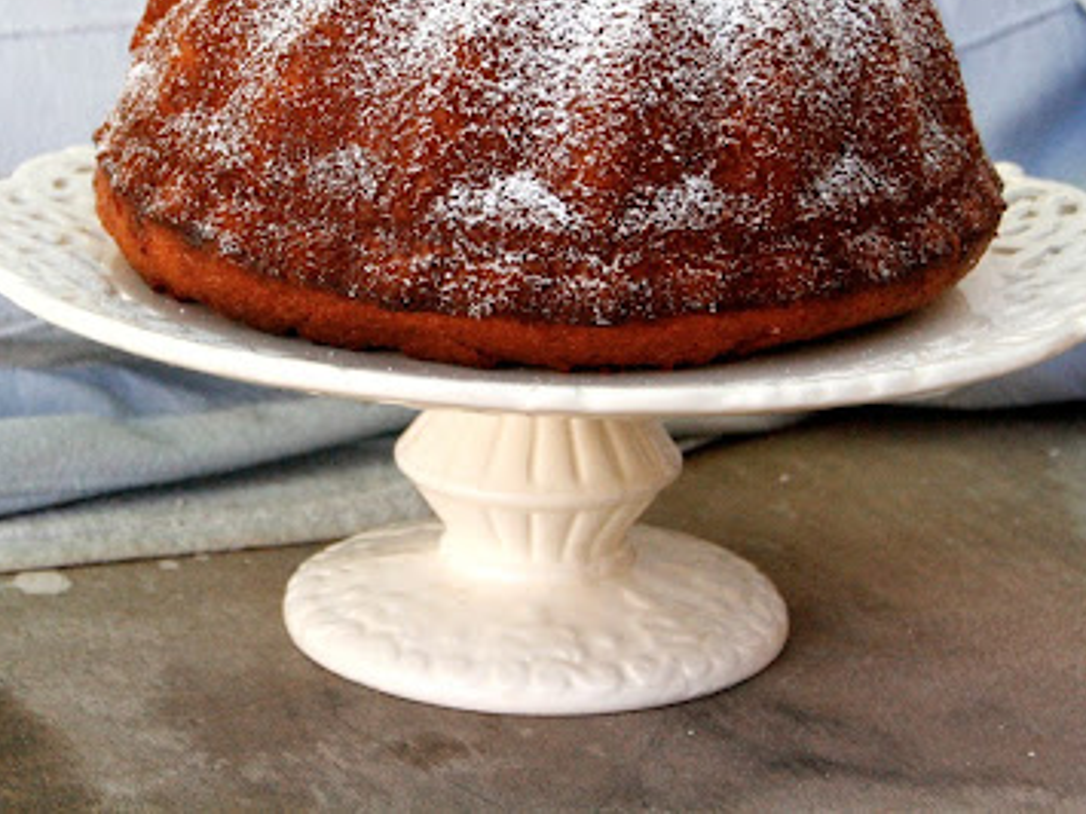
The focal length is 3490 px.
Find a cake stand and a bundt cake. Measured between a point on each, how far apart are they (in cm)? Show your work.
Cake stand: at (561, 451), depth ~ 93.9 cm
Bundt cake: at (543, 117), depth ~ 85.6 cm
Gap across the image ~ 8.9 cm
Depth gap = 93.9 - 85.6 = 8.3 cm
Straight-line distance = sqrt(gap across the image**2 + depth gap**2) = sqrt(8.9**2 + 8.3**2) = 12.2 cm
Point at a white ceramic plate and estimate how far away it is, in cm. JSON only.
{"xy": [907, 356], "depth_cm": 86.6}
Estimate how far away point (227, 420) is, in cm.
108.2
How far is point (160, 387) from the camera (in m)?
1.11
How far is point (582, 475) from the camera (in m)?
0.94
